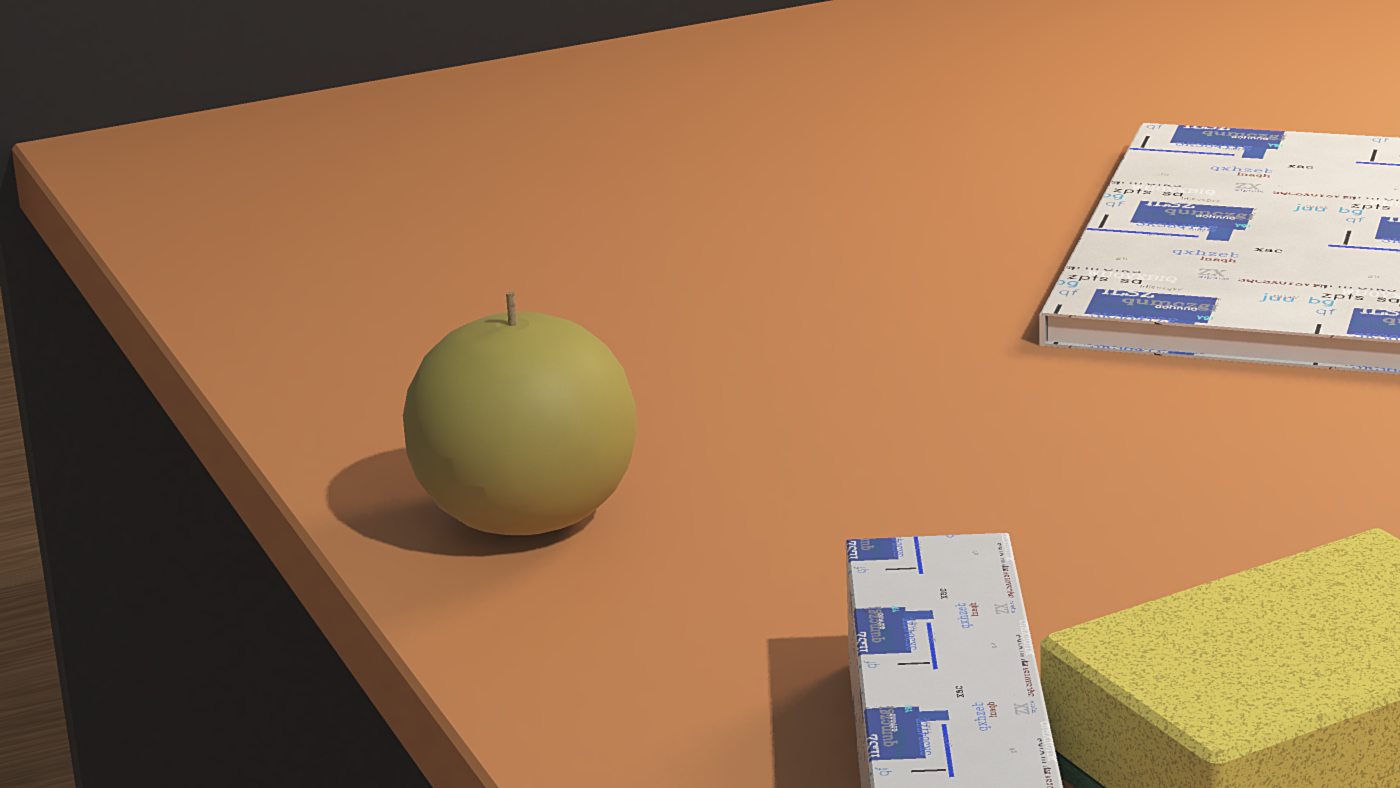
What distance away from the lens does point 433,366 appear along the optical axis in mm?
898

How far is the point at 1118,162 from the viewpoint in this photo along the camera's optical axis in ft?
3.919

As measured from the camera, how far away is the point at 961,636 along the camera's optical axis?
769 millimetres

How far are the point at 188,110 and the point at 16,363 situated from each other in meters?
0.135

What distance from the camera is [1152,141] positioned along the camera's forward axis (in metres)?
1.179

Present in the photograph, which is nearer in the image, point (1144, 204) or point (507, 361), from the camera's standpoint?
point (507, 361)

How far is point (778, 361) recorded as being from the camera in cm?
103.1

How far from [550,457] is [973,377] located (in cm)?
18.8

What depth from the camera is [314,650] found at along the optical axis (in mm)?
1423

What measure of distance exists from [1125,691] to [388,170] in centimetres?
55.8

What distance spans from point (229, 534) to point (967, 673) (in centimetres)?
69.1

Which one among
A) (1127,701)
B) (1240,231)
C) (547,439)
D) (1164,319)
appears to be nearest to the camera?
(1127,701)

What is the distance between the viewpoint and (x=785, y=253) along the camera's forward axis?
112.2 cm

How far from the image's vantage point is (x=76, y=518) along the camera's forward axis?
1.349m

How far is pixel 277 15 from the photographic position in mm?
1302

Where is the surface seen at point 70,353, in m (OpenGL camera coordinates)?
(-0.274, 0.018, -1.319)

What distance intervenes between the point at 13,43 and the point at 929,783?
2.269 ft

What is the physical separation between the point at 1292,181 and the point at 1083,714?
16.69 inches

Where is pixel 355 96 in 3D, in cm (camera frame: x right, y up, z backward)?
(-14.9, 12.9, -131.3)

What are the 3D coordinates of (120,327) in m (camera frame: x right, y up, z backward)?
(-0.217, 0.025, -1.131)

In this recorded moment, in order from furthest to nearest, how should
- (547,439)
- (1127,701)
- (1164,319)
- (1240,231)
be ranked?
(1240,231) > (1164,319) > (547,439) > (1127,701)

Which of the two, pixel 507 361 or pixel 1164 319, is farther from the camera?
pixel 1164 319

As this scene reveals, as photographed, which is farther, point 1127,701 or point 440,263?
point 440,263
